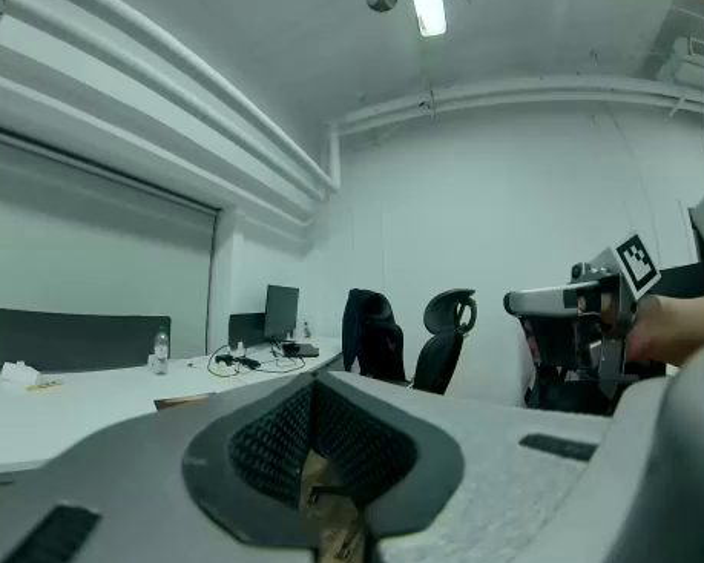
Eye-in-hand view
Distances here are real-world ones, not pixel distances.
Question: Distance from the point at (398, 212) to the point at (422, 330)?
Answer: 1.10 m

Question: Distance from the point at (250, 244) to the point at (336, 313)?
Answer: 1.08 m

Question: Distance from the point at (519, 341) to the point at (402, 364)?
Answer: 1.09 m

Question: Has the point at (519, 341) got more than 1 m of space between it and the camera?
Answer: Yes

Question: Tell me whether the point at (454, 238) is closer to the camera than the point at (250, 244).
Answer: No

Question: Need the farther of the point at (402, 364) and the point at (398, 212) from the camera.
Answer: The point at (398, 212)

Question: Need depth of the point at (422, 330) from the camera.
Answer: 2.01 m

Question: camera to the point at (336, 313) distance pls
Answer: 2.30 m

